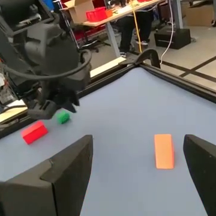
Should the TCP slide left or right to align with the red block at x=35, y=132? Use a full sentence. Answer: The red block at x=35, y=132 is positioned to the gripper's left.
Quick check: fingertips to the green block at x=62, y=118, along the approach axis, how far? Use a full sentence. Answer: The approach depth from the fingertips to the green block at x=62, y=118 is about 389 millimeters.
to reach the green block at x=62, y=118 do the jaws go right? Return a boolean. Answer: false
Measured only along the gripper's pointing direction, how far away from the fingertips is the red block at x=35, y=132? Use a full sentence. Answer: The forward offset of the red block at x=35, y=132 from the gripper's fingertips along the tool axis is 345 millimeters.
